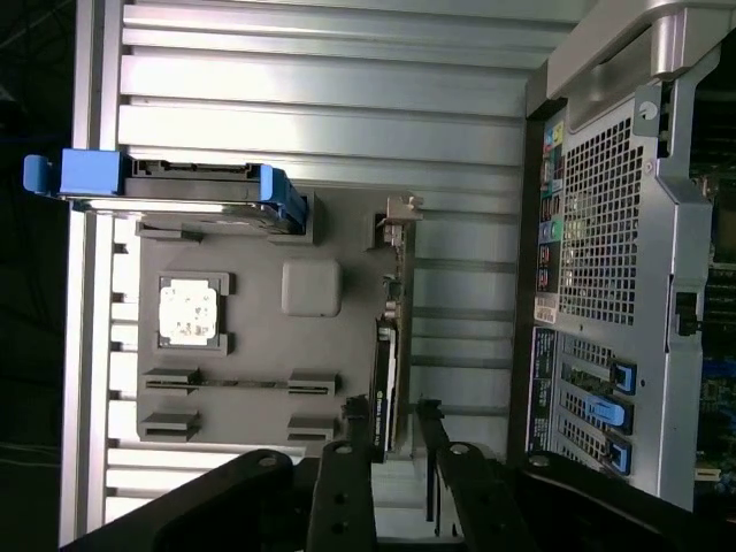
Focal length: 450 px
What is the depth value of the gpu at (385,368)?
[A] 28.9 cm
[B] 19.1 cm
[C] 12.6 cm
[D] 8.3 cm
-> [A] 28.9 cm
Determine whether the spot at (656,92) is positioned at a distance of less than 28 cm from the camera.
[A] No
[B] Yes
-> [B] Yes
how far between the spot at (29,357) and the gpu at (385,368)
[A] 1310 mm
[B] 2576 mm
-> [A] 1310 mm
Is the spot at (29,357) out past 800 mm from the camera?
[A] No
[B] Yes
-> [B] Yes
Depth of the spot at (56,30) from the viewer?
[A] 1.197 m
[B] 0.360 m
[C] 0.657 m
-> [A] 1.197 m
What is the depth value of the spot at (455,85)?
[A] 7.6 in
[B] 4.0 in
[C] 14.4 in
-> [C] 14.4 in
